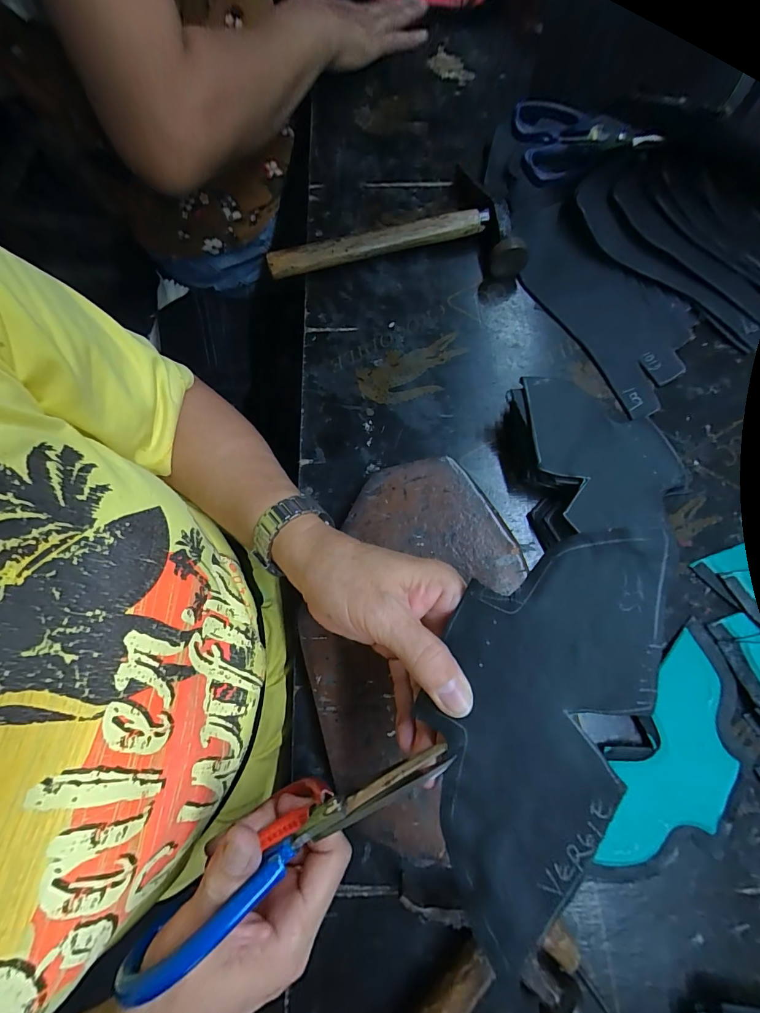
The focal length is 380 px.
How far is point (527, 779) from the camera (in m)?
0.172
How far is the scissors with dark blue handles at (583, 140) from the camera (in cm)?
35.2
